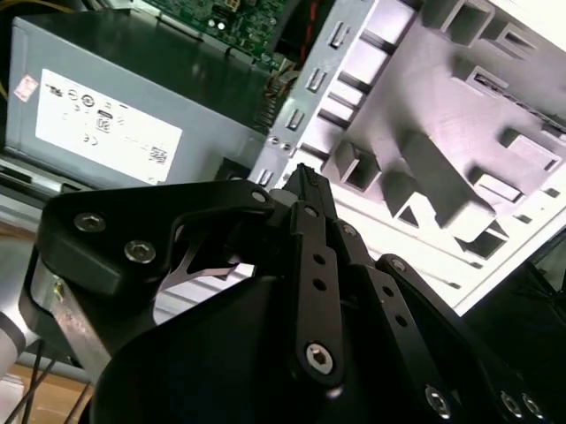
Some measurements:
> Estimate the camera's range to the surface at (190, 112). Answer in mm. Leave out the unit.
193
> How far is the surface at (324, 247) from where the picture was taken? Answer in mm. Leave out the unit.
102
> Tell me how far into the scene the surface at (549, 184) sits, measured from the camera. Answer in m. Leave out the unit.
0.380
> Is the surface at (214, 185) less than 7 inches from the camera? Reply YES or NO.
YES
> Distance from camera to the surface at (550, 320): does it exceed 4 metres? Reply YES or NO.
NO
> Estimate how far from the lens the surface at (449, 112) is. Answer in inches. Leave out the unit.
13.2
